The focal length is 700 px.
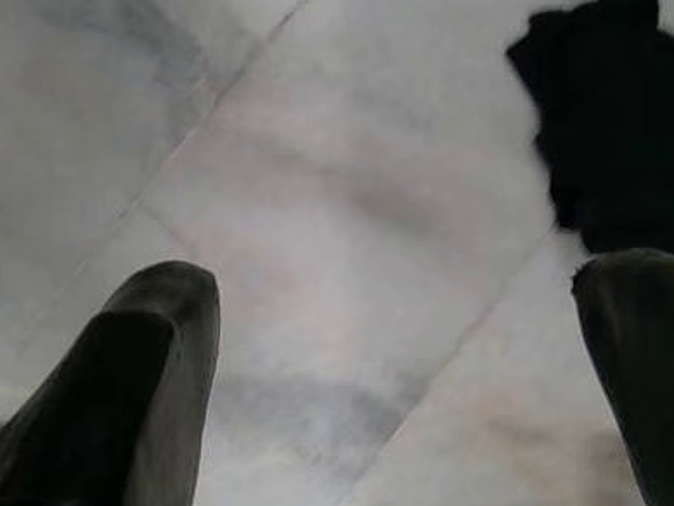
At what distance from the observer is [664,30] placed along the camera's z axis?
26.17 inches

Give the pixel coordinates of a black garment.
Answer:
[645,125]

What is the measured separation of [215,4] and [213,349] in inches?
22.61

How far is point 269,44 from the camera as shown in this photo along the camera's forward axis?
2.061ft

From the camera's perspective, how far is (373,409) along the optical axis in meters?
0.690

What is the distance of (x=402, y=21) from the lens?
2.143ft

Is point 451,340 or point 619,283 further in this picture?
point 451,340

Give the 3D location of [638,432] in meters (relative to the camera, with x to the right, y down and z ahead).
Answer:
(0.037, 0.022, 0.090)

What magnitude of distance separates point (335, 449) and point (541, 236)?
0.960 feet

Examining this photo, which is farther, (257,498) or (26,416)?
(257,498)

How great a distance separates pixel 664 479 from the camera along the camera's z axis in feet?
0.276

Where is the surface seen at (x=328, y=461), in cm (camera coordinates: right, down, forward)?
(-1.0, 20.1, 68.7)

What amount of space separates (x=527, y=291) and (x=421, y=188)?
0.153m

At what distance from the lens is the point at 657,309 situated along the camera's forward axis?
0.084m

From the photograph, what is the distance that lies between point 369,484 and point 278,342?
172mm

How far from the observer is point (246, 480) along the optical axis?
0.672 metres

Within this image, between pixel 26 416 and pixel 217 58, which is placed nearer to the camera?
pixel 26 416

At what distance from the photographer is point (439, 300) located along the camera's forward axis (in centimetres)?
69.2
